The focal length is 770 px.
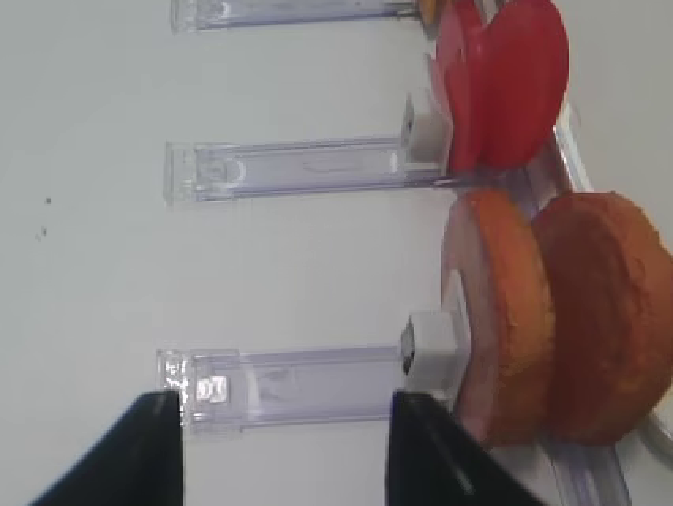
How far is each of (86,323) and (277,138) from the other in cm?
14.6

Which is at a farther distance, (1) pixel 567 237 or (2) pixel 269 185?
(2) pixel 269 185

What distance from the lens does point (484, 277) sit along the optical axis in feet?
0.891

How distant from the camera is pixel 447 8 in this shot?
387 mm

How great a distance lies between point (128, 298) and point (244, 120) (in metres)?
0.127

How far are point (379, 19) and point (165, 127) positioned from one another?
0.509 ft

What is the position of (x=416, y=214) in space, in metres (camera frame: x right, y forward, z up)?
(0.041, 0.400, 0.020)

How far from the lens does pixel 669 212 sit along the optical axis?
0.403 meters

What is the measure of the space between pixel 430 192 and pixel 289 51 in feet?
0.432

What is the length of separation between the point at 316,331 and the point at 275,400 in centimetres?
3.9

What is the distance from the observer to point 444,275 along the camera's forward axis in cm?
33.3

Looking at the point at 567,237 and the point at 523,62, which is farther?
the point at 523,62

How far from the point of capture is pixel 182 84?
449 millimetres

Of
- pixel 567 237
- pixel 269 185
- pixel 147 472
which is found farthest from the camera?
pixel 269 185

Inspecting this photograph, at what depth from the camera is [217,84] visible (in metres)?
0.449

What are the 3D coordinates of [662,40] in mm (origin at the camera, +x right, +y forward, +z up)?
(192, 475, 126)

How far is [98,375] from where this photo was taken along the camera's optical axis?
34.1 cm

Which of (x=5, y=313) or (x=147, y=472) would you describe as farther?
(x=5, y=313)

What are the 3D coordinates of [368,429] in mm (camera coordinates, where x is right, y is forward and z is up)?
(14, 332, -75)

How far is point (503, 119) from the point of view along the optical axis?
36.4 centimetres

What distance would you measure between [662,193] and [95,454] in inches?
14.80

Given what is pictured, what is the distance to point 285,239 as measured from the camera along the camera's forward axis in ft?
1.271

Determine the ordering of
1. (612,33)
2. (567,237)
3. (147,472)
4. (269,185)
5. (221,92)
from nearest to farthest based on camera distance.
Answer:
1. (147,472)
2. (567,237)
3. (269,185)
4. (221,92)
5. (612,33)
